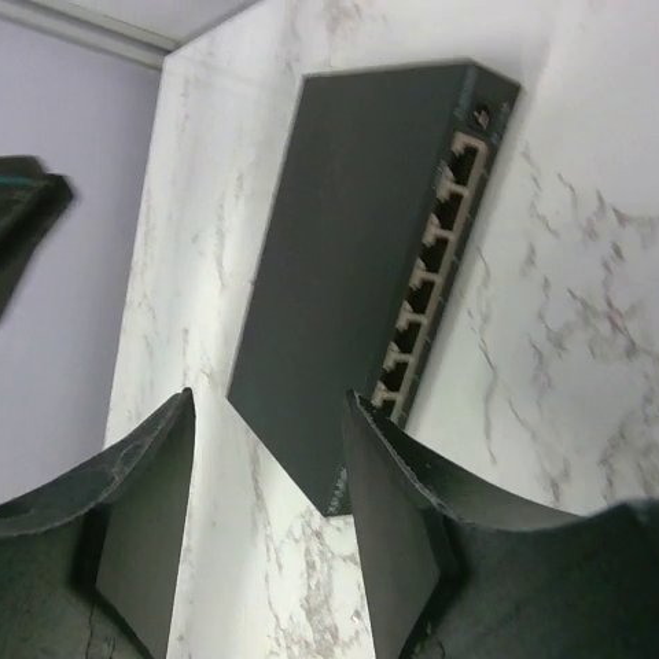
<question>What's the real length of the black box at [391, 151], longest dimension, in centimeters? Answer in JSON.</question>
<answer>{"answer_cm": 15.7}</answer>
